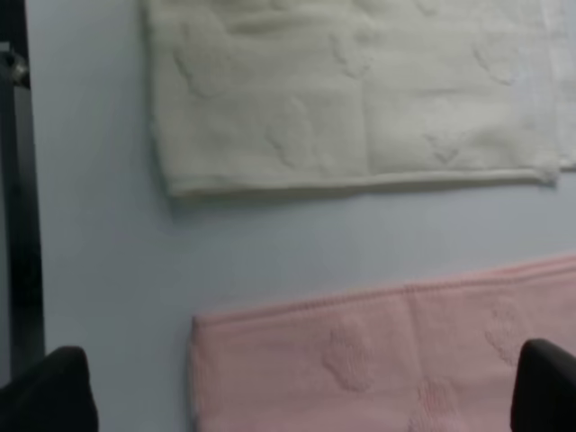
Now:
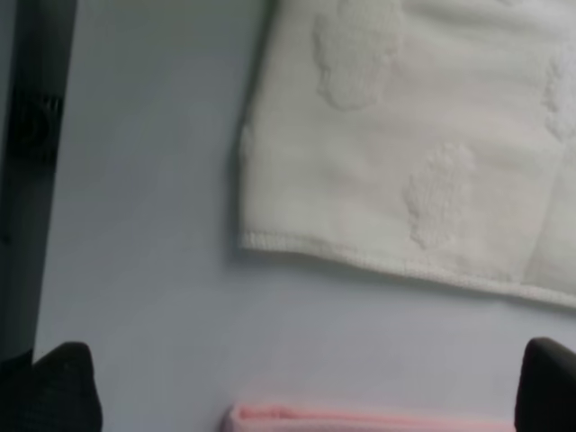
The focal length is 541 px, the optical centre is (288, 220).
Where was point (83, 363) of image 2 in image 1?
on the gripper
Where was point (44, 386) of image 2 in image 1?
on the gripper
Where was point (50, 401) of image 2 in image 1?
on the gripper
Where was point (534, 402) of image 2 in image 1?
on the gripper
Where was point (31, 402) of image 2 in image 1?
on the gripper
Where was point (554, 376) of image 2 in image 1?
on the gripper
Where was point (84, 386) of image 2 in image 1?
on the gripper
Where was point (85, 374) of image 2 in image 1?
on the gripper
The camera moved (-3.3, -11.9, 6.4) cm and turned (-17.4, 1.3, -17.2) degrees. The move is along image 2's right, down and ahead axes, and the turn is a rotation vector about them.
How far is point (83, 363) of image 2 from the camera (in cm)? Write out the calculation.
Same point in image 1: it moves with the camera, so can't triangulate
Depth ≈ 11.1 cm
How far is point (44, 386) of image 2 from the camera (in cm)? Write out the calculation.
Same point in image 1: it moves with the camera, so can't triangulate
Depth ≈ 9.7 cm
